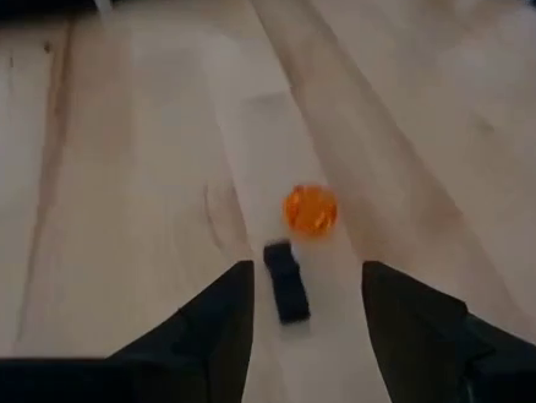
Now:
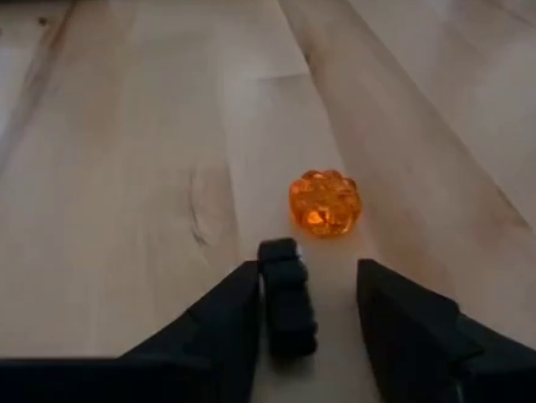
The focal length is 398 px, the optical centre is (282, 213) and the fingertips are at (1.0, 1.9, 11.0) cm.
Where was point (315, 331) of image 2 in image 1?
[308, 305]
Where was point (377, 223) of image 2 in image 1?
[350, 222]
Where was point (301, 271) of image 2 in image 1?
[295, 265]
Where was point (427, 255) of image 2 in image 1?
[388, 245]
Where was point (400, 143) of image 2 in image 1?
[366, 151]
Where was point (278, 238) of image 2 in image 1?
[277, 240]
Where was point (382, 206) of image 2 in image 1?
[354, 207]
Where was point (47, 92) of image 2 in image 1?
[70, 121]
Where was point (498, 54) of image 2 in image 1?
[446, 60]
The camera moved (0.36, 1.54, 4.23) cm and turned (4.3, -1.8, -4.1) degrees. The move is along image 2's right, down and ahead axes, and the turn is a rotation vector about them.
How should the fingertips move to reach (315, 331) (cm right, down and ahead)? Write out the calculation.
In image 1: (308, 305)
Lens distortion: small
Corrected for the turn = (308, 305) rotated by (-4.3, 1.8, 4.1) degrees = (313, 339)
Parallax in y = 339 − 331 = 8 px, too small to triangulate
Depth by eye ≈ 9.8 cm
Right of the camera = (x − centre x) × depth ÷ focal length = (315 − 282) × 9.8 ÷ 398 = 0.8 cm
Down from the camera = (y − centre y) × depth ÷ focal length = (331 − 213) × 9.8 ÷ 398 = 2.9 cm
Offset = (right, down, depth) − fingertips = (0.8, 2.9, 9.8) − (1.0, 1.9, 11.0) = (-0.2, 1.0, -1.2) cm
Between the fingers? yes
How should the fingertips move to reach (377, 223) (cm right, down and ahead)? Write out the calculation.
In image 1: (350, 222)
Lens distortion: small
Corrected for the turn = (350, 222) rotated by (-4.3, 1.8, 4.1) degrees = (361, 257)
Parallax in y = 257 − 223 = 34 px
Pixels from centre = 257 − 213 = 44 px
Depth = (focal length × move down − pixels from centre × move ahead) ÷ parallax = (398 × 1.54 − 44 × 4.23) ÷ 34 = (612.92 − 186.12) ÷ 34 = 426.8 ÷ 34 = 12.6 cm
Right of the camera = (x − centre x) × depth ÷ focal length = (377 − 282) × 12.6 ÷ 398 = 3.0 cm
Down from the camera = (y − centre y) × depth ÷ focal length = (223 − 213) × 12.6 ÷ 398 = 0.3 cm
Offset = (right, down, depth) − fingertips = (3.0, 0.3, 12.6) − (1.0, 1.9, 11.0) = (2.0, -1.6, 1.6) cm
Between the fingers? no
